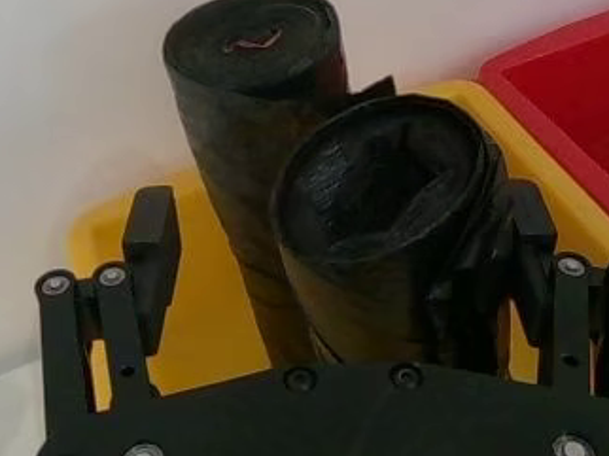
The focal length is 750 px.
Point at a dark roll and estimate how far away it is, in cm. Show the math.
Pixel: (377, 258)
Edges: (279, 237), (496, 233)
Apparent size = √((496 − 279)² + (237 − 233)²) = 217 px
Real size ≈ 4.5 cm
Depth = focal length × real size / apparent size = 750 × 4.5 / 217 = 15.6 cm
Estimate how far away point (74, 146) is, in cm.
28.5
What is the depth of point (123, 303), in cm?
14.5
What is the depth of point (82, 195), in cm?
29.8
